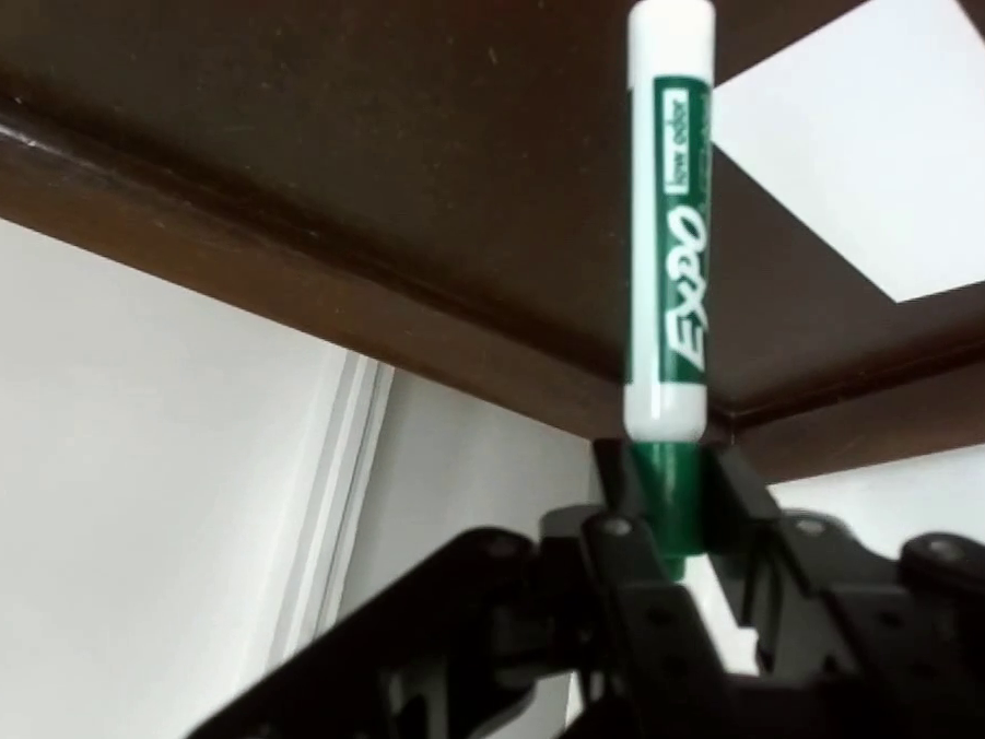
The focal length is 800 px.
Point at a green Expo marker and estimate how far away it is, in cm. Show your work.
Pixel: (669, 438)
Opposite edges: (631, 288), (705, 289)
Size in pixels = √((705 - 631)² + (289 - 288)²) = 74 px
Real size ≈ 1.5 cm
Depth = focal length · real size / size in pixels = 800 · 1.5 / 74 = 16.2 cm
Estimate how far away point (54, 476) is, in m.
1.20
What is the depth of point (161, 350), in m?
1.39
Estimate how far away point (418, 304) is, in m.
0.34
